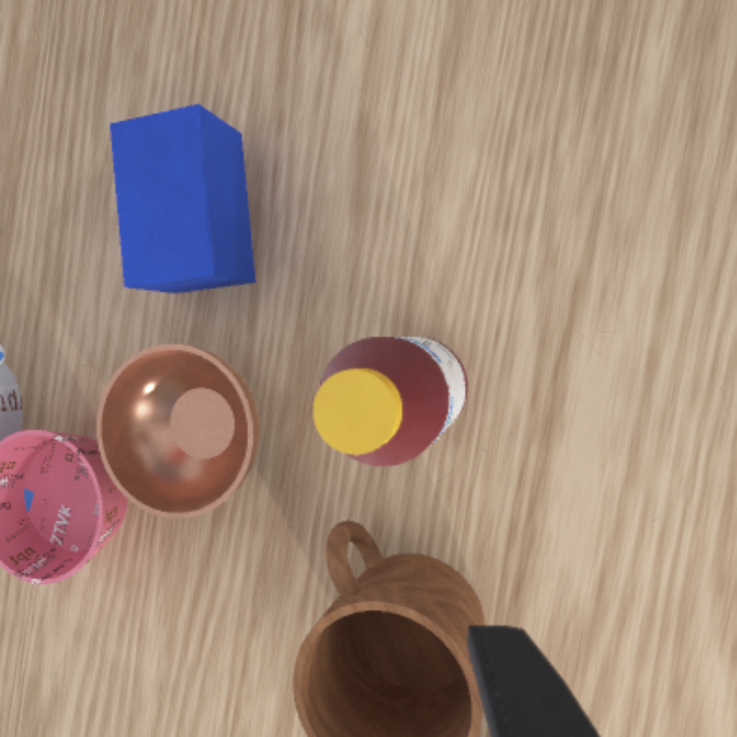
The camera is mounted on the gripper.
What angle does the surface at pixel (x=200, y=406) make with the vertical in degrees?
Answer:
90
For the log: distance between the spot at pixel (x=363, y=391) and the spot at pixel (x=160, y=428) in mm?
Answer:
214
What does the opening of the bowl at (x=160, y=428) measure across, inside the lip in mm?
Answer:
90
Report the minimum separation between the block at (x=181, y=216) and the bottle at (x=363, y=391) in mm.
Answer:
84
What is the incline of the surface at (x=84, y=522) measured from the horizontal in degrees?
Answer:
0
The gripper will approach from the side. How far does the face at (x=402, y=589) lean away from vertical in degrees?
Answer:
1
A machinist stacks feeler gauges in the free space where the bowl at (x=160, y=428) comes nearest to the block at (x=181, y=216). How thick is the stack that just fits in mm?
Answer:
32
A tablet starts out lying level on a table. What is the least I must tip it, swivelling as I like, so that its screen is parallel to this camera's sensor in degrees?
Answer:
13
